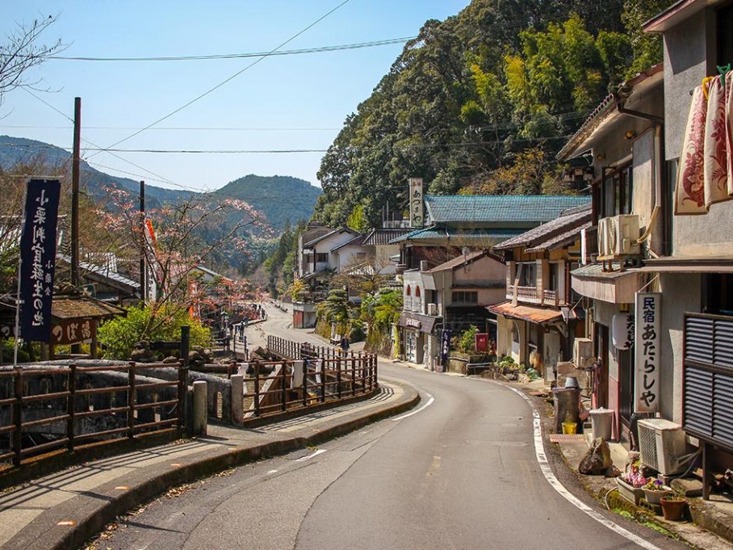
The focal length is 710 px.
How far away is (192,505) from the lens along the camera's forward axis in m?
8.67

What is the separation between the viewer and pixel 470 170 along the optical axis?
64696mm

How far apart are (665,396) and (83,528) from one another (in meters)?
7.68

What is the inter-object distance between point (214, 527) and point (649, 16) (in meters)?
24.0

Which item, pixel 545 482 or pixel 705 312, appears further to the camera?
pixel 545 482

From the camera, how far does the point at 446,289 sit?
42.5 meters

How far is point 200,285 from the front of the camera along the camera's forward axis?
3320 cm

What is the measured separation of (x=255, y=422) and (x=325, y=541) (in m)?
7.83

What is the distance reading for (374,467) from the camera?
457 inches

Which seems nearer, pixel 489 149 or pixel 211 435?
pixel 211 435

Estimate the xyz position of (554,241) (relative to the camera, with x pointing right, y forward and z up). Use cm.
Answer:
(736, 2779, 129)

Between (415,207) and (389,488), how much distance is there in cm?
4724

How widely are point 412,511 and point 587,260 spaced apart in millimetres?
9000

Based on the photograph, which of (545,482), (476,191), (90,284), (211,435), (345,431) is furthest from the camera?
(476,191)

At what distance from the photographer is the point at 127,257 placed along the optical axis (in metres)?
40.0

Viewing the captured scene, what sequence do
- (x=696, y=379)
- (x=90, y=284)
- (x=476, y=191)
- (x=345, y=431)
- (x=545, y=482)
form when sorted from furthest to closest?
(x=476, y=191)
(x=90, y=284)
(x=345, y=431)
(x=545, y=482)
(x=696, y=379)

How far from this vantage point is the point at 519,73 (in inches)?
2490

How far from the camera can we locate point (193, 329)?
1041 inches

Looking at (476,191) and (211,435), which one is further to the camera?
(476,191)

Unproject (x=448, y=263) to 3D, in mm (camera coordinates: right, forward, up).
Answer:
(5023, 43543, 694)

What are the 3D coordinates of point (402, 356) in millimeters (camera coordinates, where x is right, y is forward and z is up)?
(2590, 51185, -5887)

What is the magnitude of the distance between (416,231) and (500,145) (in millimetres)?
16061

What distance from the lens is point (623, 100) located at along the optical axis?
10.5 metres
